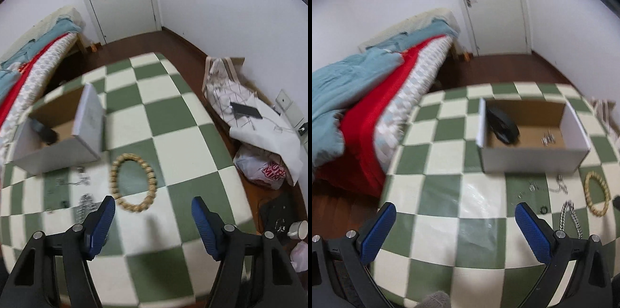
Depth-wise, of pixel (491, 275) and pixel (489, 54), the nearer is pixel (491, 275).
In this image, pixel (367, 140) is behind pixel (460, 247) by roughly 6.3 in.
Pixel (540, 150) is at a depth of 7.2 in.
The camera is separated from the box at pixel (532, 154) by 7.5 in.
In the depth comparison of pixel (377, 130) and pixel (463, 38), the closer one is pixel (377, 130).
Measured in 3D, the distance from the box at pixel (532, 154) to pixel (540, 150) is 0.5 in.
